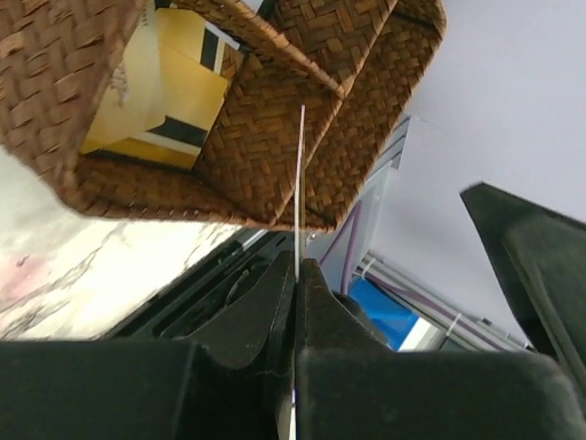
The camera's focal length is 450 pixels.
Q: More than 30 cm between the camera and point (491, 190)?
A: no
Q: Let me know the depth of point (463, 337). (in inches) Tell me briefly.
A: In camera coordinates, point (463, 337) has a depth of 27.0 in.
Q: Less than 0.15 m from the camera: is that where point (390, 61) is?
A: no
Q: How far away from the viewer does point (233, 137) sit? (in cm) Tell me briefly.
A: The estimated depth of point (233, 137) from the camera is 29.8 cm.
